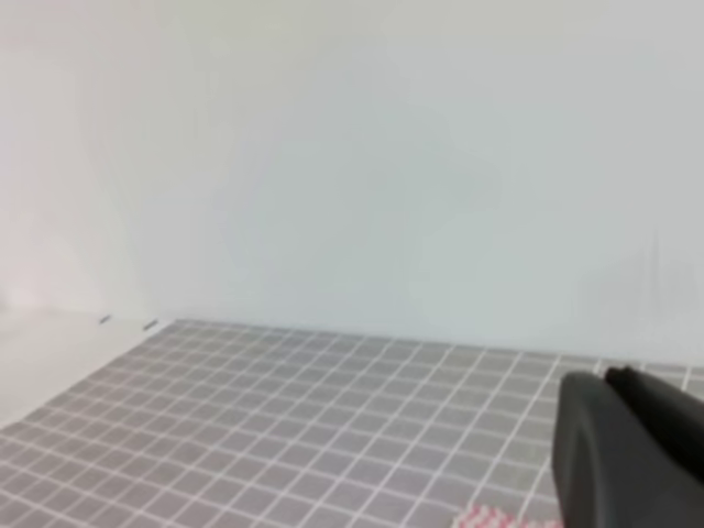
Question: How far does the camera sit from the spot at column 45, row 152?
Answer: About 44.7 in

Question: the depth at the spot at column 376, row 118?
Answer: About 31.4 in

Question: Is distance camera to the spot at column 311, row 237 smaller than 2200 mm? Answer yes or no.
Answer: Yes

